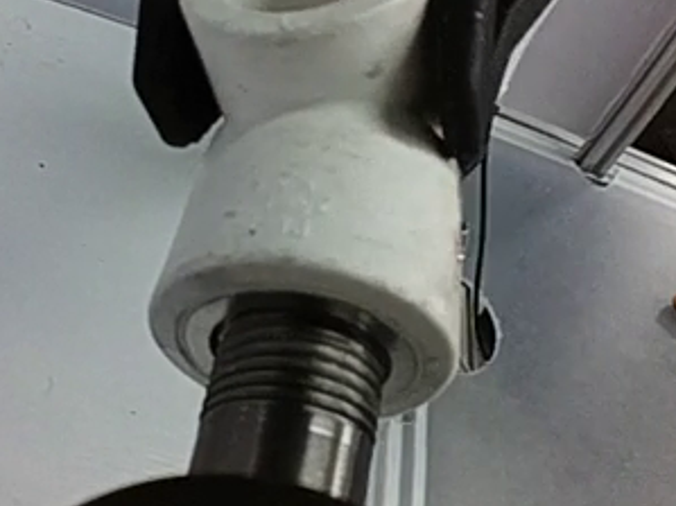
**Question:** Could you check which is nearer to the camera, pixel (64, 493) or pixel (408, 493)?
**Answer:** pixel (64, 493)

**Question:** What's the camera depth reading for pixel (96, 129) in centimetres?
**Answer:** approx. 58.4cm

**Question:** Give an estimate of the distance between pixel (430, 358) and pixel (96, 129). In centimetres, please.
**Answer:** approx. 54.9cm

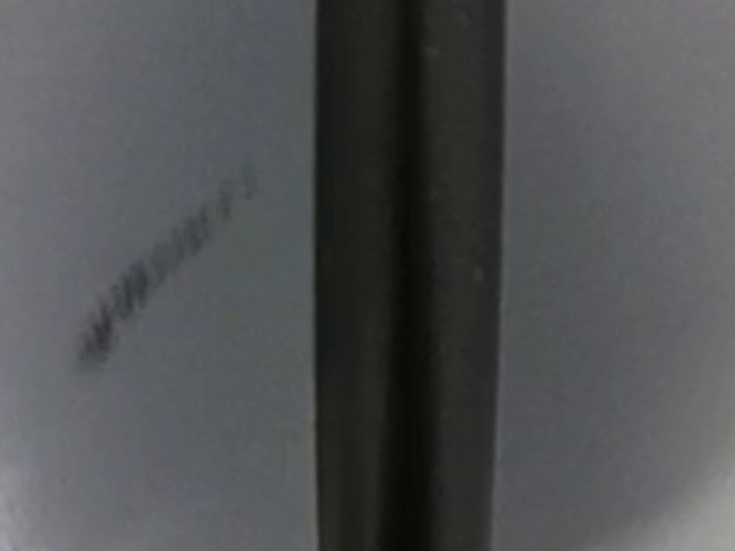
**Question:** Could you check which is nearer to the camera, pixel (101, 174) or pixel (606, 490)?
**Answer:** pixel (101, 174)

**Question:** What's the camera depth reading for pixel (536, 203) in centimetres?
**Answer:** approx. 9.9cm

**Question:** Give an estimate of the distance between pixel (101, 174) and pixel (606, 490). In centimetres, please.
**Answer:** approx. 7.2cm

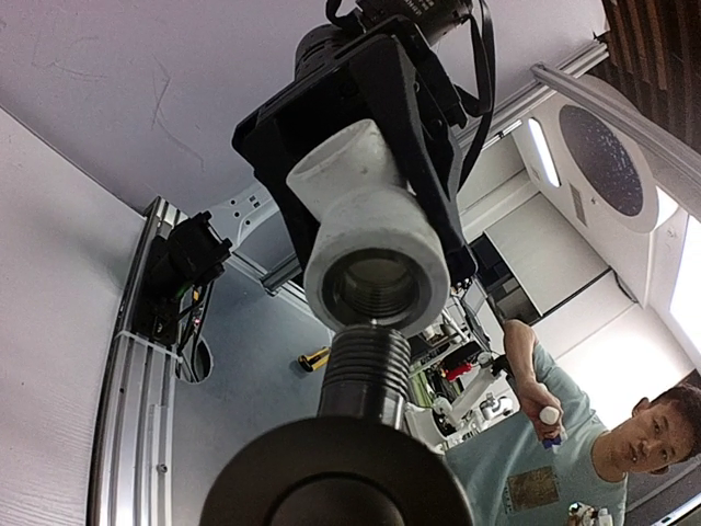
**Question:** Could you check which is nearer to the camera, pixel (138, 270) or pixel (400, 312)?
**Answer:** pixel (400, 312)

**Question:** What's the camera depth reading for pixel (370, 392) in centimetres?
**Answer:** approx. 7.4cm

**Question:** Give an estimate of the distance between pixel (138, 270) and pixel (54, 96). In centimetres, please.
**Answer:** approx. 33.0cm

